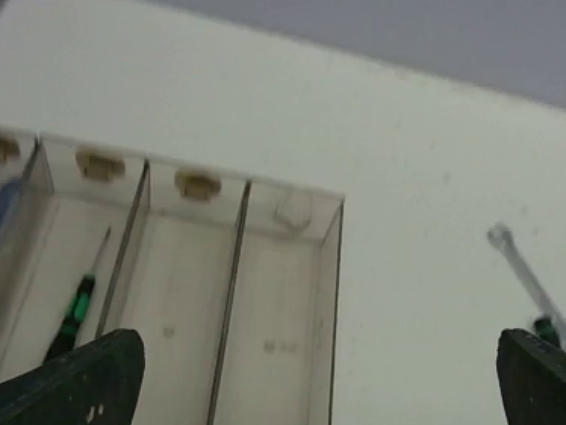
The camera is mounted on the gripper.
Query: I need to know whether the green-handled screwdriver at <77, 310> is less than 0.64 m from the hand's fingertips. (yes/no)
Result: Yes
